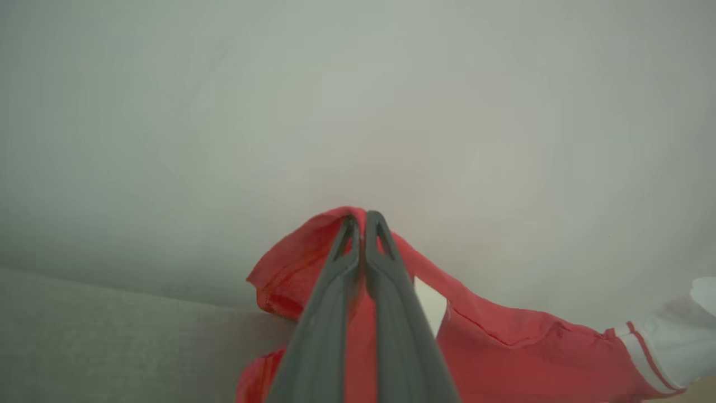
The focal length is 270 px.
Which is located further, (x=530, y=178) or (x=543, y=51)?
(x=530, y=178)

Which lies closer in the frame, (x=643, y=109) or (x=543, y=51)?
(x=543, y=51)

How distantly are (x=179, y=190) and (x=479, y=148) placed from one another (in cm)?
31.6

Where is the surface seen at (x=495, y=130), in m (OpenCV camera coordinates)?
(0.156, -0.095, 0.304)

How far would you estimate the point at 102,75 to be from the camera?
0.615 feet

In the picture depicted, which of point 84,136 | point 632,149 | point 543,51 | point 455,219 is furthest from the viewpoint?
point 632,149

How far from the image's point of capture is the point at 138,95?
0.657 feet

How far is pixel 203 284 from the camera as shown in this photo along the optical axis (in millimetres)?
312

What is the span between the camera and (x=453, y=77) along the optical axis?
26.1cm

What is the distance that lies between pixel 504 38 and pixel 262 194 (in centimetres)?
28.3

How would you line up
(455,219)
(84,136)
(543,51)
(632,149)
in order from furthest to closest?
(632,149)
(455,219)
(543,51)
(84,136)

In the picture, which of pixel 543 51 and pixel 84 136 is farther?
pixel 543 51

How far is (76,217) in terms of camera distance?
23.0cm

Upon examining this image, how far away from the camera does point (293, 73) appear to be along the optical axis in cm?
22.2

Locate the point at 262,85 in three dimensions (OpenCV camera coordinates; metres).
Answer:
(-0.079, -0.106, 0.220)

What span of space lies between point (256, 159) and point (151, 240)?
0.438 feet

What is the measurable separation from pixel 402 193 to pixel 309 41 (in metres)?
0.177

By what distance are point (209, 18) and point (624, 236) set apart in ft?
2.422

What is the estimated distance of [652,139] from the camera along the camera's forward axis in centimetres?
39.4

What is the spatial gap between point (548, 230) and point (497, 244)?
9.9 centimetres

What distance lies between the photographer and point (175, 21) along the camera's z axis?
185mm

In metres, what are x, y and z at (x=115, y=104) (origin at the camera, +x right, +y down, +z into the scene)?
(-0.187, -0.084, 0.199)

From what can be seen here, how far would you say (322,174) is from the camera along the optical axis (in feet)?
0.900
